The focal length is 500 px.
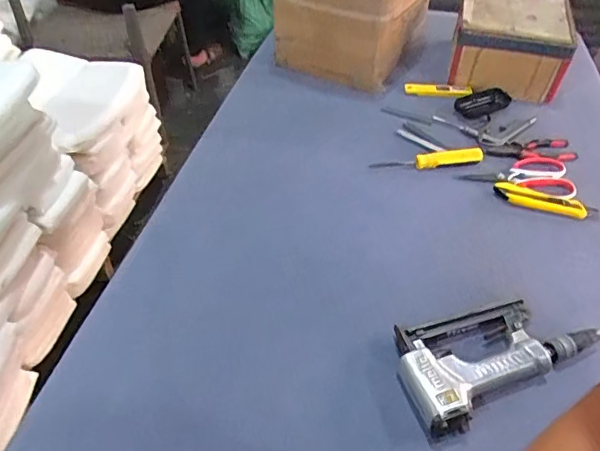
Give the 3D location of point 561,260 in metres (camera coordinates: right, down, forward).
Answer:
(0.395, 0.052, 0.756)

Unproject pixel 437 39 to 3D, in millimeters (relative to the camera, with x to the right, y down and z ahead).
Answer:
(309, -417, 1121)

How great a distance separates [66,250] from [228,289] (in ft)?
2.69

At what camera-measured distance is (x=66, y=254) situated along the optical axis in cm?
135.5

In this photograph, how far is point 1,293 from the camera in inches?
43.81

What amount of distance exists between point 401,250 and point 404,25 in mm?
505

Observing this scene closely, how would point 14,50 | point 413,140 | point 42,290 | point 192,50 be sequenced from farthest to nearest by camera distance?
point 192,50, point 14,50, point 42,290, point 413,140

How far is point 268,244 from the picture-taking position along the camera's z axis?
0.79m

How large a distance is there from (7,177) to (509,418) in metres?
1.03

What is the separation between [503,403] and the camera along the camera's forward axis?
58.7cm

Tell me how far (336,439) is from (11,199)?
890mm

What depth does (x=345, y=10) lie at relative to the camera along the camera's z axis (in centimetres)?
89.0

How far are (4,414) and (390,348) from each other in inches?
38.07

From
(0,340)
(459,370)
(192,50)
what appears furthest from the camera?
(192,50)

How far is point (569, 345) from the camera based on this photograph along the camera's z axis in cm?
61.5

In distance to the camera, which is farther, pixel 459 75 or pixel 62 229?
pixel 62 229

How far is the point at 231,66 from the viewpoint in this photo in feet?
8.05

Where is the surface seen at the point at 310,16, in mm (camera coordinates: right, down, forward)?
(18, -379, 910)

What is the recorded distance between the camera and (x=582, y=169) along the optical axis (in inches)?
33.43

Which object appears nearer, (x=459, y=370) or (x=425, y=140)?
(x=459, y=370)

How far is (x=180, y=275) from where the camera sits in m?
0.73

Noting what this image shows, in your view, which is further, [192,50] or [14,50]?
[192,50]

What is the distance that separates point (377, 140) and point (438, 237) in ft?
0.75
